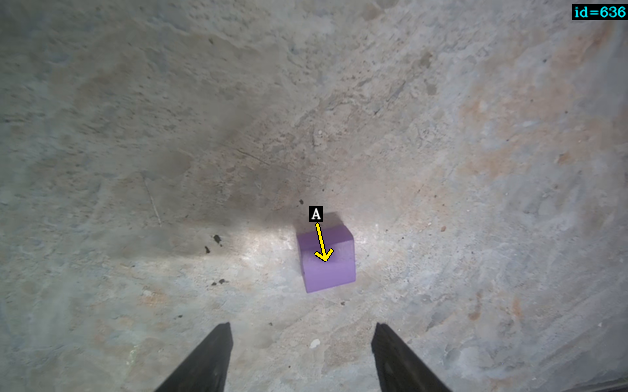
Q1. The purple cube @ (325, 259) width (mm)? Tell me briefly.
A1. The span of the purple cube @ (325, 259) from edge to edge is 30 mm.

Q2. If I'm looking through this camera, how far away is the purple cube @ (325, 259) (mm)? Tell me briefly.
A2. The estimated depth of the purple cube @ (325, 259) from the camera is 119 mm.

